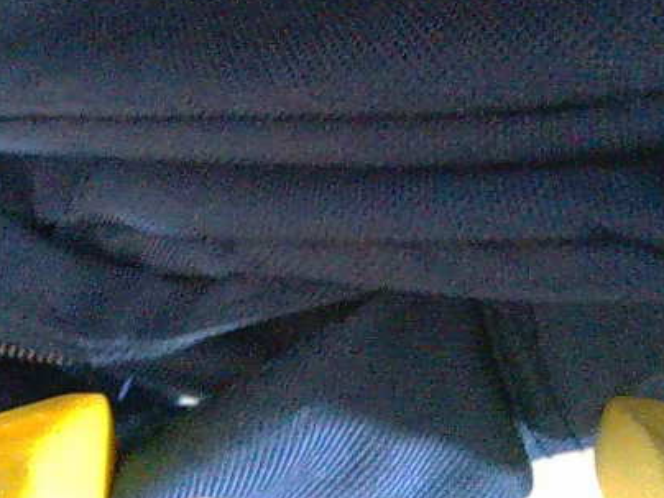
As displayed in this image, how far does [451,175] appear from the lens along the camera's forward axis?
0.263 feet

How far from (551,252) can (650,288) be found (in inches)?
0.49

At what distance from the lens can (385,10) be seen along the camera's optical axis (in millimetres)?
74

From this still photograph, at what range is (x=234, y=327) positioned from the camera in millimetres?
92

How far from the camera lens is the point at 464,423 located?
0.304 ft

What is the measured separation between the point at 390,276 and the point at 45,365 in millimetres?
58

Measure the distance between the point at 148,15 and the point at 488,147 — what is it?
0.047 metres

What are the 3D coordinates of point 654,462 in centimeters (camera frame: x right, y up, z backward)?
(4.0, -2.6, -8.0)

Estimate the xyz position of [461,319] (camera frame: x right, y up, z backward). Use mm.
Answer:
(19, -10, -95)

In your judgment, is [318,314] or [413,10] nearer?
[413,10]

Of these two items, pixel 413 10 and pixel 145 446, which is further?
pixel 145 446

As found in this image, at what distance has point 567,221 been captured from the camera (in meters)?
0.078

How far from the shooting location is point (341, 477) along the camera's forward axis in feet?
0.305

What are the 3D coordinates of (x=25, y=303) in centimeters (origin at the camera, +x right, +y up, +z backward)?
(-4.5, -0.8, -9.7)

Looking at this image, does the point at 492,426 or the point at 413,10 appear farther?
the point at 492,426

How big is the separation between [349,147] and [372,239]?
0.012 m

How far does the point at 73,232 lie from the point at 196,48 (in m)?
0.036

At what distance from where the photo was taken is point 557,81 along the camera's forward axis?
0.231 ft

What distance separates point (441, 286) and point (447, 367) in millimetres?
15

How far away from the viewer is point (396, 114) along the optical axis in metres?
0.076

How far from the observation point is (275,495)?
0.309 feet
